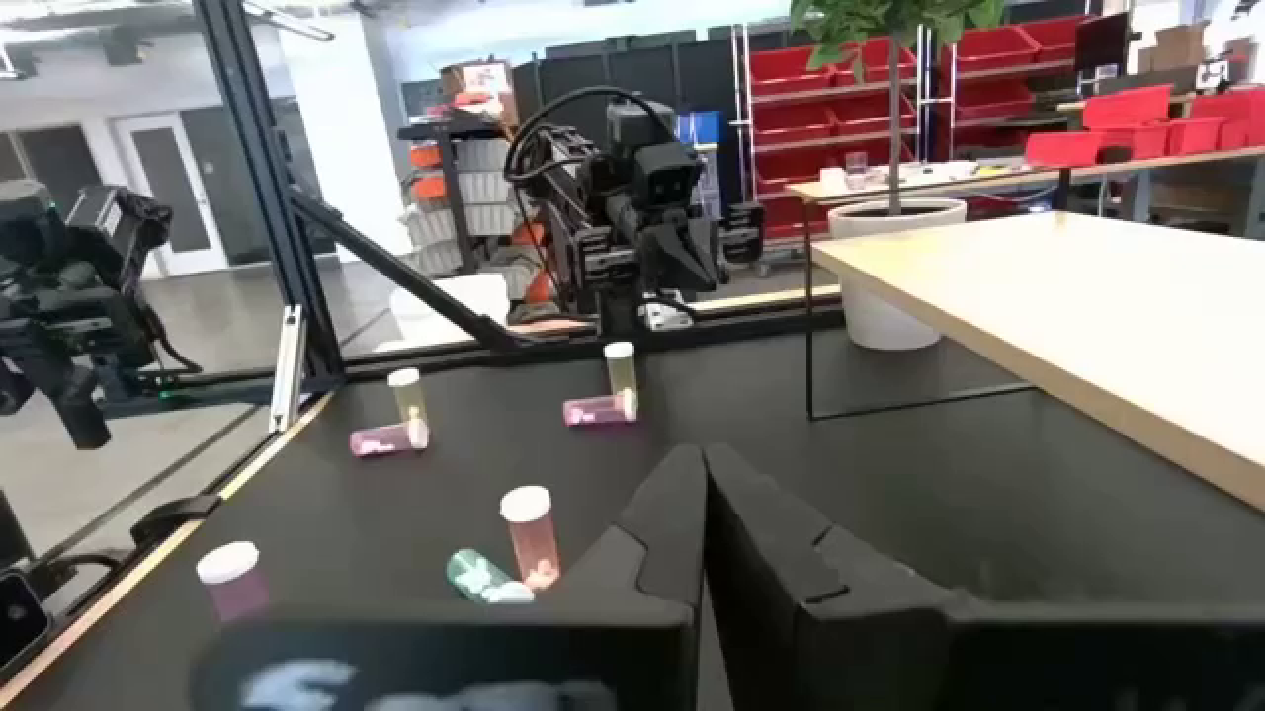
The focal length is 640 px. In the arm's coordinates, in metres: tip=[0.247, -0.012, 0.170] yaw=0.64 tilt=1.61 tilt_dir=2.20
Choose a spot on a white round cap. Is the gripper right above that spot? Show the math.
White round cap: at (226, 563)
Spot straight below the gripper: below the picture
Gap right in the picture ~ -0.240 m
Gap up in the picture ~ 0.180 m
Picture right, in the arm's axes = (cos(yaw), sin(yaw)) = (cos(0.64), sin(0.64)) = (0.802, 0.597)
Picture up, in the arm's axes = (-sin(yaw), cos(yaw)) = (-0.597, 0.802)
Move = gap right * picture right + gap up * picture up = -0.240 * (0.802, 0.597) + 0.180 * (-0.597, 0.802) = (-0.300, 0.001) m
Target = tip + move = (0.247, -0.012) + (-0.300, 0.001) = (-0.053, -0.011) m
Distance to move = sqrt((-0.300)**2 + 0.001**2) = 0.300 m
Lined up (within 0.02 m)? 0.300 >= 0.02, so no
